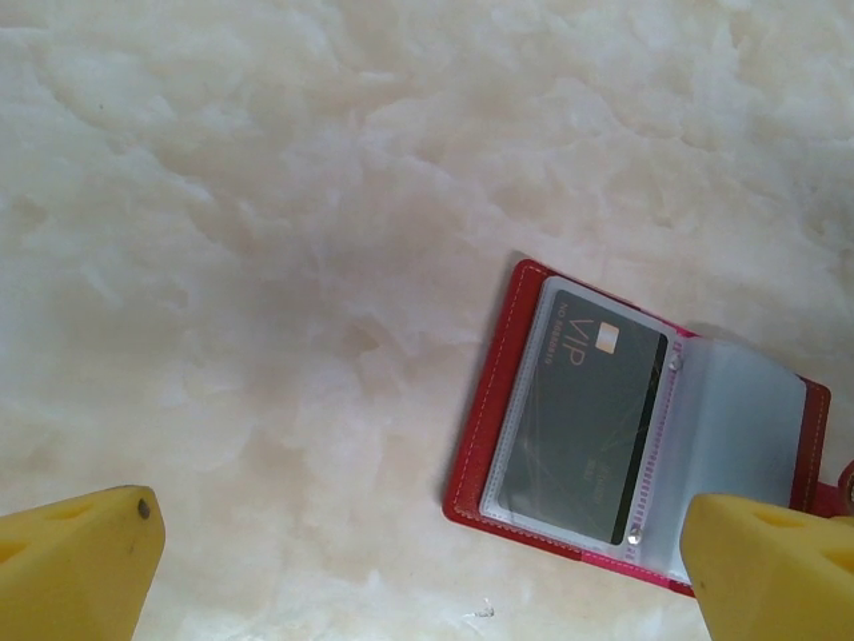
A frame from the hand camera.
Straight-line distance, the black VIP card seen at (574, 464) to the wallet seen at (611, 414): 2.5 centimetres.
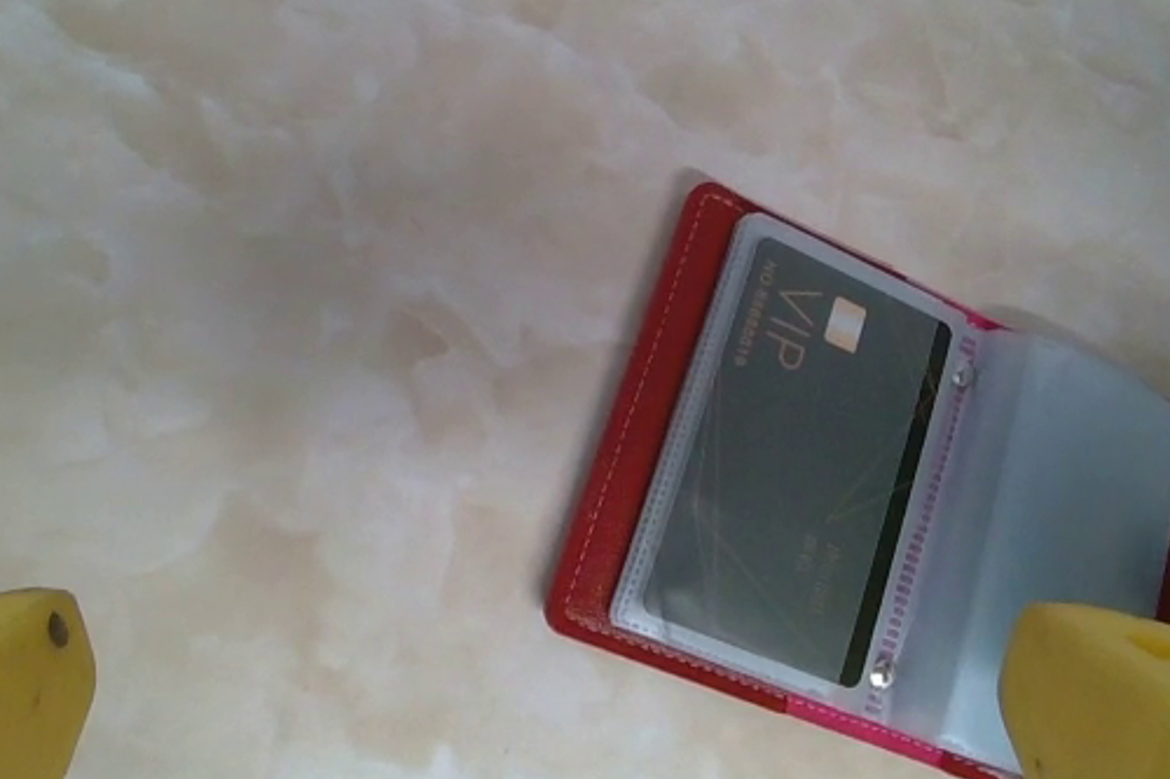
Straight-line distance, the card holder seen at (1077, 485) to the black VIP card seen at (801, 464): 7.0 centimetres.
